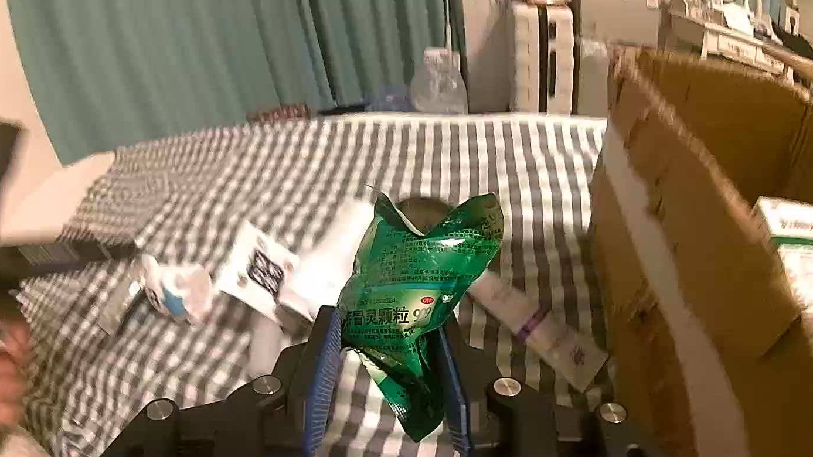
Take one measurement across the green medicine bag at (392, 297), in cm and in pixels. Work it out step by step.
Actual size ≈ 3.6 cm
Endpoints: (346, 282), (452, 317)
Size in pixels = sqrt((452 - 346)^2 + (317 - 282)^2) = 112 px
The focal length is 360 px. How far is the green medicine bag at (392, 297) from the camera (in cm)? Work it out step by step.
Depth = focal length * actual size / size in pixels = 360 * 3.6 / 112 = 11.6 cm
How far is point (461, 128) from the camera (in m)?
0.379
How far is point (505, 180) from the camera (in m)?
0.309
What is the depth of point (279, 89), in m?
1.750
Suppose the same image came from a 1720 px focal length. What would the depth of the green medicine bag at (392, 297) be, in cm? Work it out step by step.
Depth = focal length * actual size / size in pixels = 1720 * 3.6 / 112 = 55.3 cm
